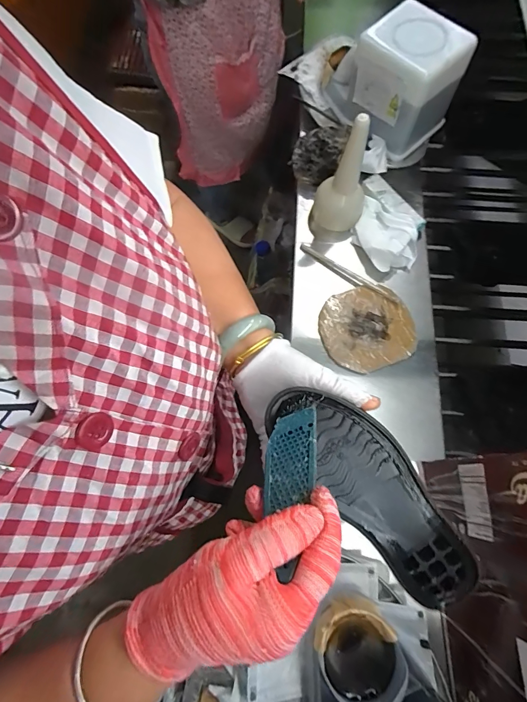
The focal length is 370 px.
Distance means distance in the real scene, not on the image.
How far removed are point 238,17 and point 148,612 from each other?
3.233 ft

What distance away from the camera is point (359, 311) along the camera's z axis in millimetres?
612

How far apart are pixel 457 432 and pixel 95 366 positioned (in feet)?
2.000

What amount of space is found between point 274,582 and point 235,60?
0.982m

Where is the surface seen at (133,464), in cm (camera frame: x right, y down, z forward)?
(-8.8, 7.7, 25.0)

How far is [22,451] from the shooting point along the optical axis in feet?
0.687

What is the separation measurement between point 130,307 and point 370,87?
65.7cm

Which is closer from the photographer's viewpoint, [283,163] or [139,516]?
[139,516]

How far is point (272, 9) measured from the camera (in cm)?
81.4

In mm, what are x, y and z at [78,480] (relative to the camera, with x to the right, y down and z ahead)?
(-116, 81, 229)

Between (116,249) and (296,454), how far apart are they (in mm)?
179

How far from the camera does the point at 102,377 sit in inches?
9.15

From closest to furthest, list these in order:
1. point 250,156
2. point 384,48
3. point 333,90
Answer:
point 384,48
point 333,90
point 250,156

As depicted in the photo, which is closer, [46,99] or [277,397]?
[46,99]

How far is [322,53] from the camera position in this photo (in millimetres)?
766

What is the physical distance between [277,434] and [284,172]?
1339 mm

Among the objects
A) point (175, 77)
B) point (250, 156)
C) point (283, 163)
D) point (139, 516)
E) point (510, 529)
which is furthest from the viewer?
point (283, 163)

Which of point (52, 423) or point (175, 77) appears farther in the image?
point (175, 77)

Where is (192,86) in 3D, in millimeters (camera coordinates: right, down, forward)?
(-160, -595, 822)

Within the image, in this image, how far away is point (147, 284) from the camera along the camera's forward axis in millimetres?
237

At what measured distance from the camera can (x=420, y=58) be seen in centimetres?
56.8

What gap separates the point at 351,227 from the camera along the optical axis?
66.6 centimetres

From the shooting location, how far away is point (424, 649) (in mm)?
440
